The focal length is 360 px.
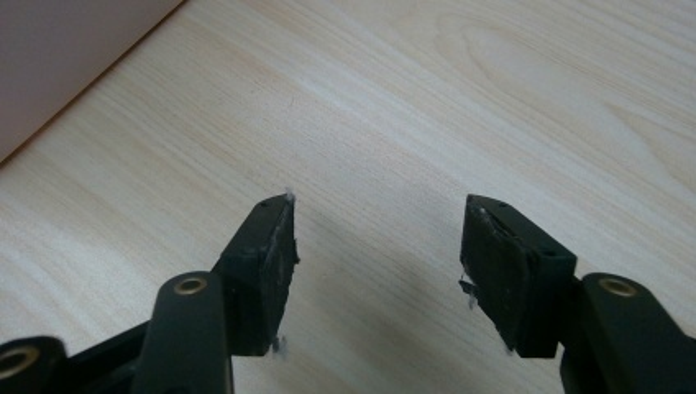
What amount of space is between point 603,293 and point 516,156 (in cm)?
8.9

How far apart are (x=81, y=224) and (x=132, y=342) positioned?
87mm

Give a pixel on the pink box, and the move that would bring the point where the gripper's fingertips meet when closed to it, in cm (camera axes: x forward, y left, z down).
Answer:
(56,56), offset (1.2, 11.1, -5.6)

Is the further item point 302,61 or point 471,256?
point 302,61

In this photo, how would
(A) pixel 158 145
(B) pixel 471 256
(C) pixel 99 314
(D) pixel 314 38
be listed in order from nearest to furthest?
1. (B) pixel 471 256
2. (C) pixel 99 314
3. (A) pixel 158 145
4. (D) pixel 314 38

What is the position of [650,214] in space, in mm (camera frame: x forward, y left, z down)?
(137, -117, 7)

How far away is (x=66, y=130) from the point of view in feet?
0.446

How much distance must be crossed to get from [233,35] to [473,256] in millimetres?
134

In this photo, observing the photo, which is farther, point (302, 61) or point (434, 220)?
point (302, 61)

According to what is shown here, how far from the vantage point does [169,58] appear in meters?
0.149

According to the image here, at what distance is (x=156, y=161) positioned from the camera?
0.438 ft

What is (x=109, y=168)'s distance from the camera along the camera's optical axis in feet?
0.432

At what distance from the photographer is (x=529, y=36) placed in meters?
0.162

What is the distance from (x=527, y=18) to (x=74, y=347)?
22.2cm

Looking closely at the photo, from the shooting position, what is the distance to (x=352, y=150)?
139 mm

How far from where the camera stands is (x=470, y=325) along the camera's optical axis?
0.120m

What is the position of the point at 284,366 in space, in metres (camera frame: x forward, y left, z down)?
(0.113, 0.020, 0.054)

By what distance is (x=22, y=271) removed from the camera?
0.118 metres
